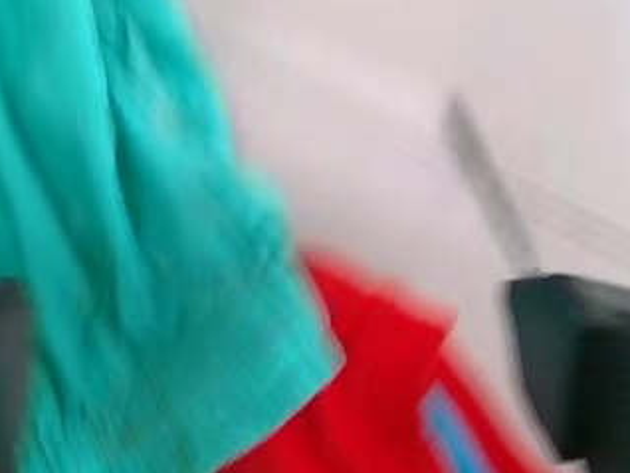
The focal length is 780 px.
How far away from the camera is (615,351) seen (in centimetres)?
8.2

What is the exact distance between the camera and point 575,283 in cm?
9.5

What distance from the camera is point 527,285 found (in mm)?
103

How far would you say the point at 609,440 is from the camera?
86mm
